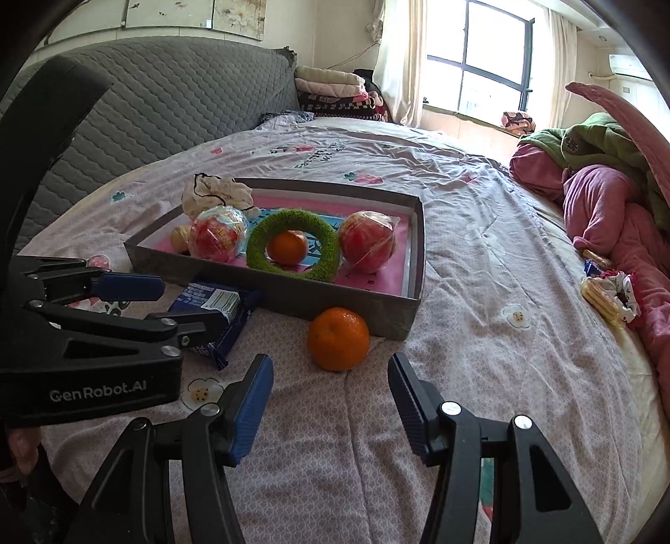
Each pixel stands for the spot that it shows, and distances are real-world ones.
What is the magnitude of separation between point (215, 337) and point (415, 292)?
0.135 meters

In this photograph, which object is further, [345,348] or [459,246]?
[459,246]

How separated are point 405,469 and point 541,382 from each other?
135 millimetres

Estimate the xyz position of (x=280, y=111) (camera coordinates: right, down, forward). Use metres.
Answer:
(-0.337, -1.173, 1.333)

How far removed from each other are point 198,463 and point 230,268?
14.9 centimetres

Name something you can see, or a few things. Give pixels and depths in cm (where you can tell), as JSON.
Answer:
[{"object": "loose orange", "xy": [338, 339], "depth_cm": 14.7}, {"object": "grey quilted headboard", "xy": [159, 96]}]

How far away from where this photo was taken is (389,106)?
1.953 meters

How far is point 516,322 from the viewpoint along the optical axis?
0.642ft

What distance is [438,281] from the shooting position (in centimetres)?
23.2

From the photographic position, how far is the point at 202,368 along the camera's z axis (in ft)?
0.509

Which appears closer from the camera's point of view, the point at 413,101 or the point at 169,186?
the point at 169,186

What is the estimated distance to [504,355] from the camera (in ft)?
0.552

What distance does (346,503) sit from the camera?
0.324 feet

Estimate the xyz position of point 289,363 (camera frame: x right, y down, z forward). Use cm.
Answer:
(-2.8, 4.6, 16.2)

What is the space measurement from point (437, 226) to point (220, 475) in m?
0.352

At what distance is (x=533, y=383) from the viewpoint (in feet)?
0.480

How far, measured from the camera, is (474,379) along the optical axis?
151 millimetres

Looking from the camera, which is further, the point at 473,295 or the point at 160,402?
the point at 473,295
